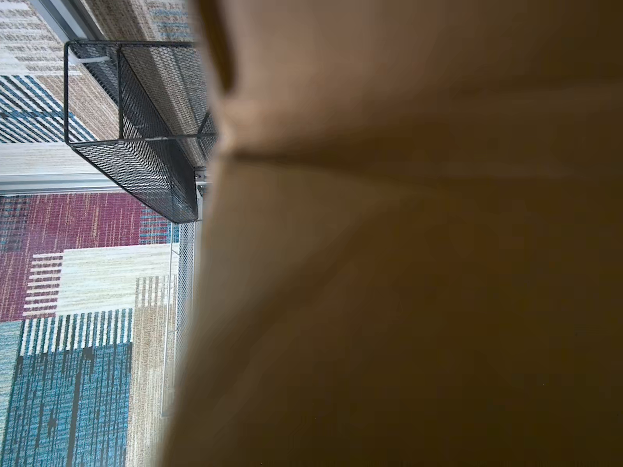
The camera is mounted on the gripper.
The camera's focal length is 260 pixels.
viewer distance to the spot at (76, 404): 57.6 centimetres
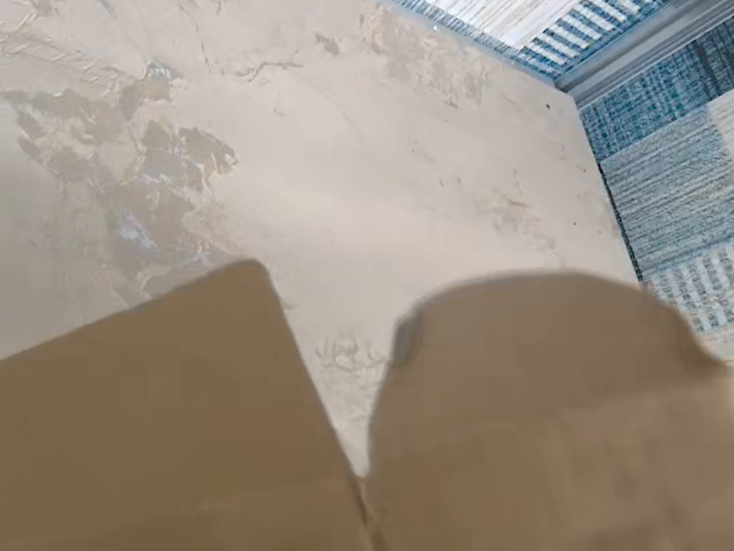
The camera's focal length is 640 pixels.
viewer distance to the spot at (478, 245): 51.9 centimetres
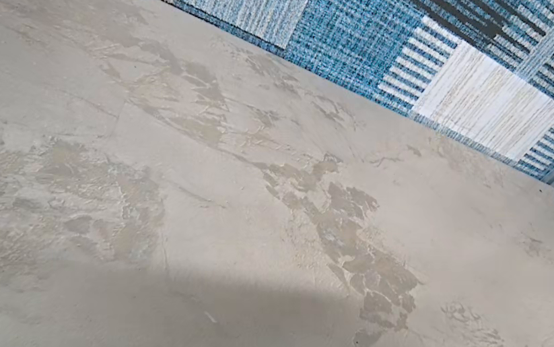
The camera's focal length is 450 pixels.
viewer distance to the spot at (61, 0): 41.7 centimetres
